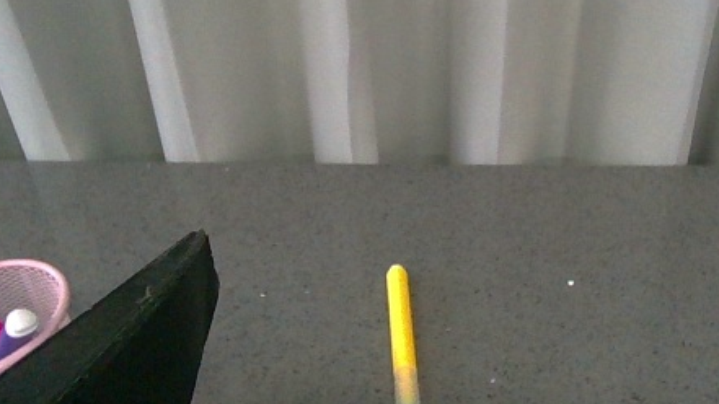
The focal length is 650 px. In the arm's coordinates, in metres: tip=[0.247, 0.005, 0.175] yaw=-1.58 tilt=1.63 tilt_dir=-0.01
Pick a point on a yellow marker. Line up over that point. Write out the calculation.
Yellow marker: at (403, 347)
Where the gripper would land: below the picture
Gap right in the picture ≈ -0.028 m
Gap up in the picture ≈ 0.235 m
Picture right, in the arm's axes = (cos(yaw), sin(yaw)) = (cos(-1.58), sin(-1.58)) = (-0.009, -1.000)
Picture up, in the arm's axes = (-sin(yaw), cos(yaw)) = (1.000, -0.009)
Move = gap right · picture right + gap up · picture up = -0.028 · (-0.009, -1.000) + 0.235 · (1.000, -0.009) = (0.235, 0.026) m
Goal = tip + move = (0.247, 0.005) + (0.235, 0.026) = (0.482, 0.031) m
Length of the move = √(0.235² + 0.026²) = 0.236 m
Lined up before the move (within 0.02 m)? 0.236 ≥ 0.02, so no
